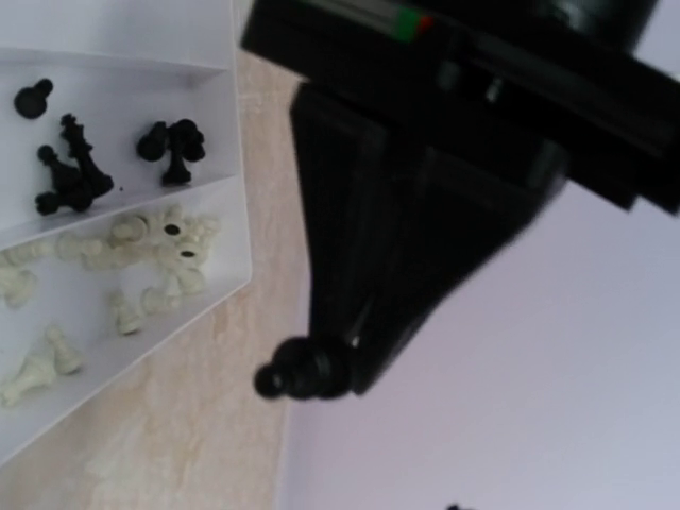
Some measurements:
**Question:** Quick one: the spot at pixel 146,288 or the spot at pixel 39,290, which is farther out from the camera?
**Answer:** The spot at pixel 146,288.

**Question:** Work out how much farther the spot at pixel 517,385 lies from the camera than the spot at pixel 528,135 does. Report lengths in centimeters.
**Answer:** Around 50.7 centimeters.

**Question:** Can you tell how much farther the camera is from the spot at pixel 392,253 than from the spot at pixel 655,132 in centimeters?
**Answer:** Around 3.0 centimeters.

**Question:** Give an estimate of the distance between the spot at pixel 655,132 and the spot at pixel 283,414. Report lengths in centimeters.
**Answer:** Around 56.5 centimeters.

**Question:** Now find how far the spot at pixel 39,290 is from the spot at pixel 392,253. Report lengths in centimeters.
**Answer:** Around 21.6 centimeters.

